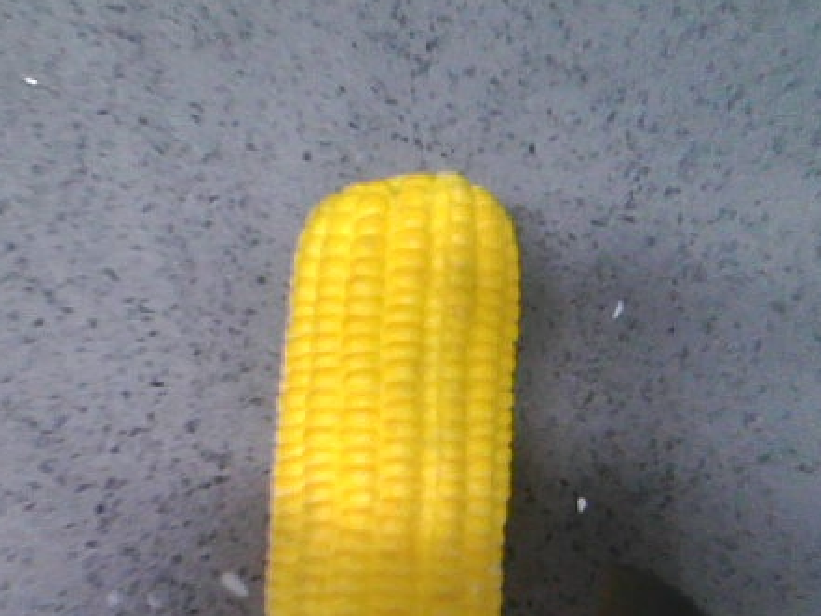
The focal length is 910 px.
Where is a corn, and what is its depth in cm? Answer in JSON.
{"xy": [395, 408], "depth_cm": 18.6}
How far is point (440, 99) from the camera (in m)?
0.249
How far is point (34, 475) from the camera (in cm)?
22.5
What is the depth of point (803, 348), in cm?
24.1
